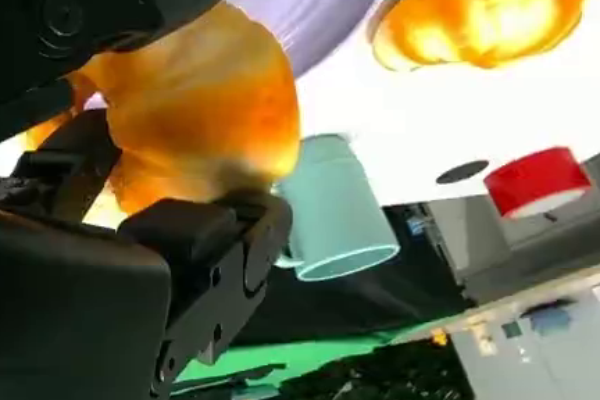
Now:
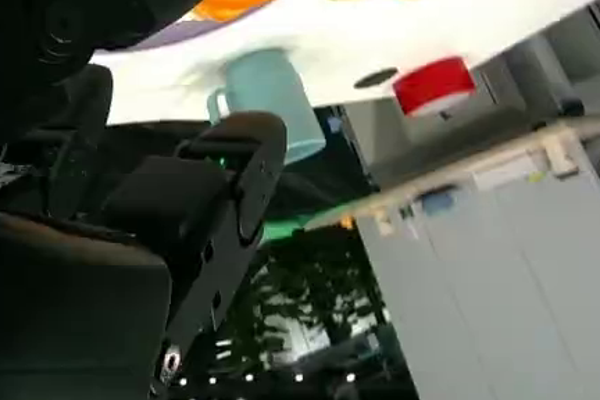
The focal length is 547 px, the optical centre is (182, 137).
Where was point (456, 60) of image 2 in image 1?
[562, 152]
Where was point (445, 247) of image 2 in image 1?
[565, 375]
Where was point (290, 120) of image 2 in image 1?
[356, 220]
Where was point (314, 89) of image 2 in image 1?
[385, 185]
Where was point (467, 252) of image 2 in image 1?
[595, 383]
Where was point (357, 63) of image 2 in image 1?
[435, 153]
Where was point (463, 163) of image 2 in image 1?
[579, 273]
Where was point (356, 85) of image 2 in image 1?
[439, 180]
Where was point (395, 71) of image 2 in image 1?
[485, 164]
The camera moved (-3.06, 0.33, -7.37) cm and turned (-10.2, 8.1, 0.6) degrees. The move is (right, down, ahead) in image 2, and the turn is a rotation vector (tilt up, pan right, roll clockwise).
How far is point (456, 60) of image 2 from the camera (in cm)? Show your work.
Match in image 1: (562, 152)
Lens distortion: small
With the camera's turn undone = (562, 152) rotated by (10.2, -8.1, -0.6) degrees = (460, 53)
Disparity in y = 53 - 60 = -7 px, too small to triangulate
Estimated depth ≈ 70.0 cm
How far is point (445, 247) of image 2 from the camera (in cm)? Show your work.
Match in image 1: (565, 375)
Lens distortion: small
With the camera's turn undone = (565, 375) rotated by (10.2, -8.1, -0.6) degrees = (444, 250)
Disparity in y = 250 - 247 = 3 px, too small to triangulate
Estimated depth ≈ 222.5 cm
